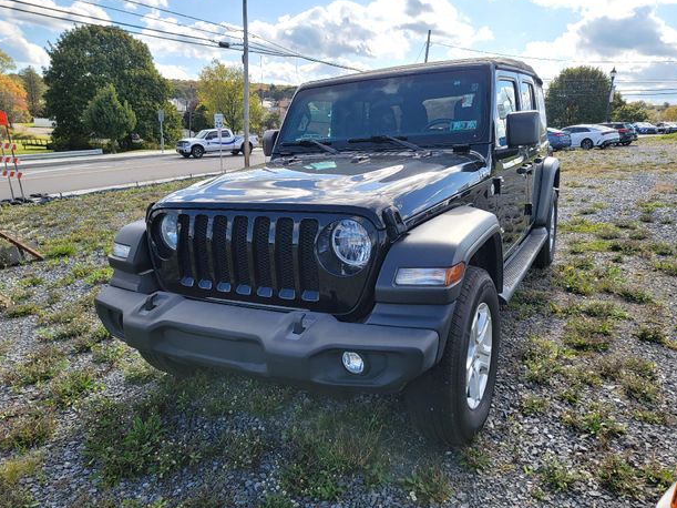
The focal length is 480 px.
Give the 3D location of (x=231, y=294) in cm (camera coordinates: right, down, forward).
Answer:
(-56, 21, 246)

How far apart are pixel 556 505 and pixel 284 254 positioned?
1695 mm

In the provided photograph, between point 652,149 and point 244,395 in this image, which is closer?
point 244,395

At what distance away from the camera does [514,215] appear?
3984mm

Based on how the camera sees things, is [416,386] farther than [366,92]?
No

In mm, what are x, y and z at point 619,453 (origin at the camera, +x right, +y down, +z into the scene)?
(1441, 1018, 2444)

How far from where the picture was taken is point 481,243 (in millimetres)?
2407

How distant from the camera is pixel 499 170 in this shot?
3406mm

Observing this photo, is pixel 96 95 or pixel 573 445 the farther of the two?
pixel 96 95

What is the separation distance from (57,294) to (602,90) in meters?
59.8

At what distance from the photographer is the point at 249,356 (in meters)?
2.21

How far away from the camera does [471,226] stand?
7.77 ft

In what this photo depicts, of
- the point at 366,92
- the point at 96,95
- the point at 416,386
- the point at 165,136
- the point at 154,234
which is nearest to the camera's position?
the point at 416,386

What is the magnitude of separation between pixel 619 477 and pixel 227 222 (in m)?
2.27

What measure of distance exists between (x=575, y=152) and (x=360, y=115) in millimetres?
22589

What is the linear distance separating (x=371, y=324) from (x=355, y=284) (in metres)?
0.22

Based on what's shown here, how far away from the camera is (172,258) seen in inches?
103

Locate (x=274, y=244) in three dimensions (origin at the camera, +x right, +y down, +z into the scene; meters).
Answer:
(-0.31, -0.05, 2.28)

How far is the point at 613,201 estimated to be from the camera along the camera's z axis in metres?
9.52

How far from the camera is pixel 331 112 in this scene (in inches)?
147

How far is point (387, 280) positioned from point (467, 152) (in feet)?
5.04

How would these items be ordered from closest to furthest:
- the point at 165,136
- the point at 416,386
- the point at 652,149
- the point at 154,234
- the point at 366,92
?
the point at 416,386, the point at 154,234, the point at 366,92, the point at 652,149, the point at 165,136

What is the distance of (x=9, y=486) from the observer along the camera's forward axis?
7.58 ft
